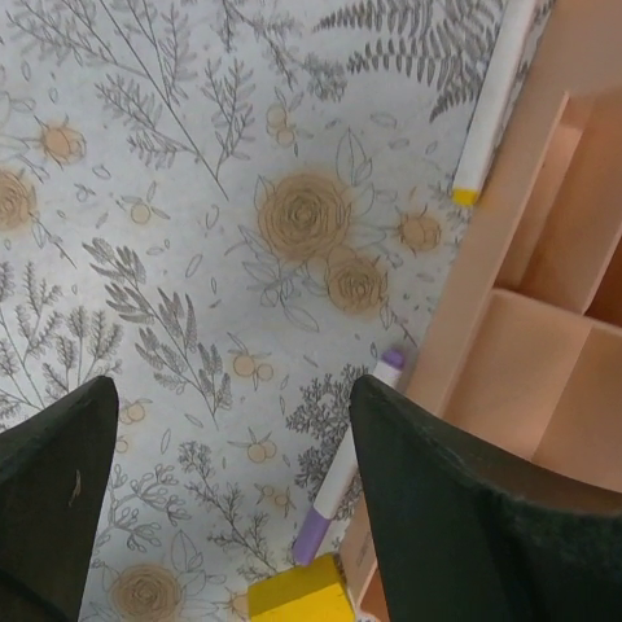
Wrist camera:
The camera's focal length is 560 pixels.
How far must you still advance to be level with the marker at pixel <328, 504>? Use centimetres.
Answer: 2.9 centimetres
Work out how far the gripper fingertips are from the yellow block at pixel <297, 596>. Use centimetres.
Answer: 18.5 centimetres
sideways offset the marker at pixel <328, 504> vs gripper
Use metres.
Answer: right by 0.048 metres
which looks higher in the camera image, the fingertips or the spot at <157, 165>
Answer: the spot at <157, 165>
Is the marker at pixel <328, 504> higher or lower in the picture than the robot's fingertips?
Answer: lower
